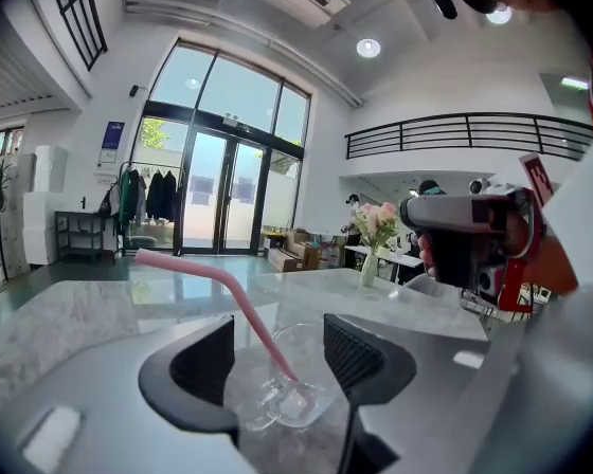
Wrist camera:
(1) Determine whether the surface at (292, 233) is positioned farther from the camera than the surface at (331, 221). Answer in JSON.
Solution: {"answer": false}
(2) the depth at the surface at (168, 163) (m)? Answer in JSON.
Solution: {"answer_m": 2.11}
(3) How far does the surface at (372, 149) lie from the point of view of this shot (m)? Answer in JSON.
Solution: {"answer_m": 3.71}
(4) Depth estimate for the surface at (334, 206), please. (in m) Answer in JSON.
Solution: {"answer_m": 4.42}
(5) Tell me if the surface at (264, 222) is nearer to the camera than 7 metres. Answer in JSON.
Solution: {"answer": true}
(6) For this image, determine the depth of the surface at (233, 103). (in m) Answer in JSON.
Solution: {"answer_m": 2.56}
